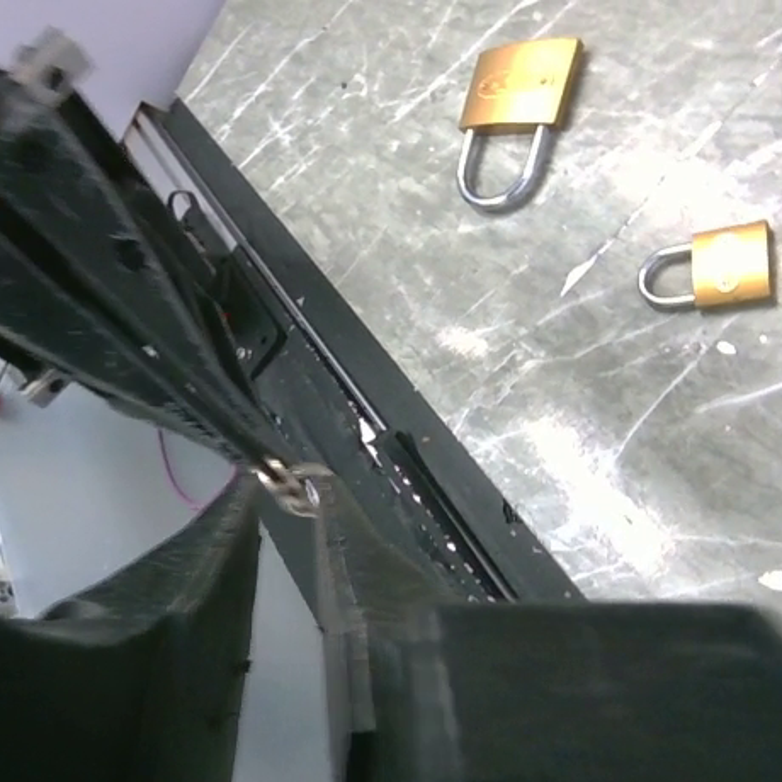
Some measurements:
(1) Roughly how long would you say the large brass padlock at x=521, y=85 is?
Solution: 4.0 in.
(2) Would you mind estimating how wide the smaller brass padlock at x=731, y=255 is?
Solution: 1.5 in.
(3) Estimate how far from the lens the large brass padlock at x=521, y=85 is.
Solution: 15.7 in.
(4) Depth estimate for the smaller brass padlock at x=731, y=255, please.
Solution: 12.2 in.
